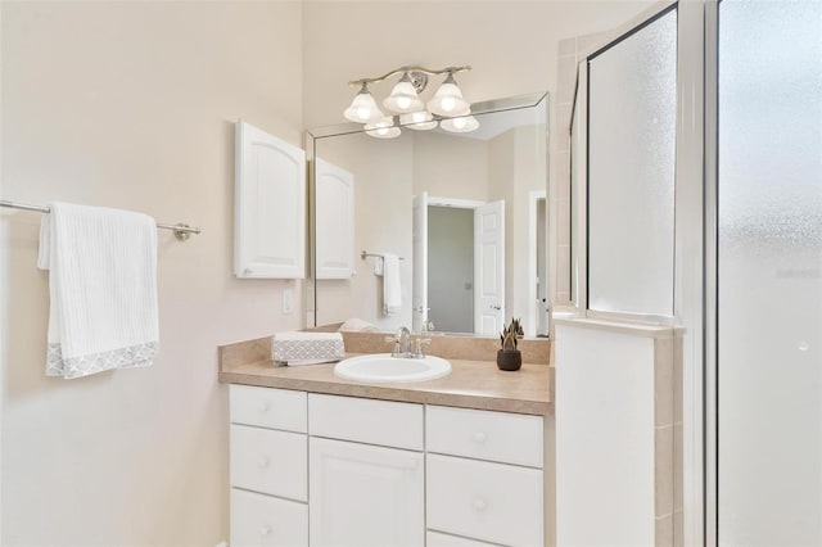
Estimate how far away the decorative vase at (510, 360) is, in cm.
165.8
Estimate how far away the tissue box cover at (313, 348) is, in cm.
176.4
